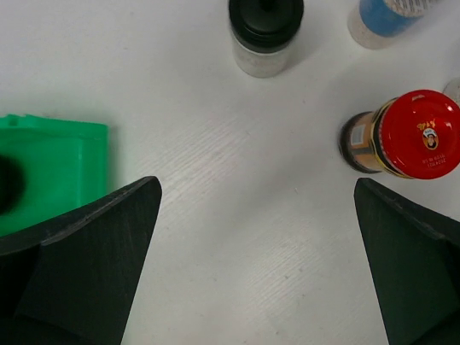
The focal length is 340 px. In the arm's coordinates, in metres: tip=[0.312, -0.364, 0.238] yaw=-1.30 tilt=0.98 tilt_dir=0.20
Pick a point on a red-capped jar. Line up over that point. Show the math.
Red-capped jar: pixel (414, 137)
Spot straight below the gripper: (245, 179)
Gap right in the image: about 0.114 m
Gap up in the image: about 0.031 m
Image right, in the arm's axes = (cos(yaw), sin(yaw)) = (cos(-1.30), sin(-1.30)) = (0.267, -0.964)
Image up, in the arm's axes = (-sin(yaw), cos(yaw)) = (0.964, 0.267)
Move = gap right * image right + gap up * image up = 0.114 * (0.267, -0.964) + 0.031 * (0.964, 0.267) = (0.060, -0.102) m
Goal = tip + move = (0.312, -0.364) + (0.060, -0.102) = (0.372, -0.466) m
Distance to move = sqrt(0.060^2 + (-0.102)^2) = 0.118 m
Already lined up (within 0.02 m)? 0.118 >= 0.02, so no
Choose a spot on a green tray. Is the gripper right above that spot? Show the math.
Green tray: pixel (61, 154)
Spot straight below the gripper: (245, 179)
Gap right in the image: about -0.193 m
Gap up in the image: about 0.025 m
Image right, in the arm's axes = (cos(yaw), sin(yaw)) = (cos(-1.30), sin(-1.30)) = (0.267, -0.964)
Image up, in the arm's axes = (-sin(yaw), cos(yaw)) = (0.964, 0.267)
Move = gap right * image right + gap up * image up = -0.193 * (0.267, -0.964) + 0.025 * (0.964, 0.267) = (-0.027, 0.193) m
Goal = tip + move = (0.312, -0.364) + (-0.027, 0.193) = (0.285, -0.171) m
Distance to move = sqrt((-0.027)^2 + 0.193^2) = 0.195 m
Lined up (within 0.02 m)? 0.195 >= 0.02, so no
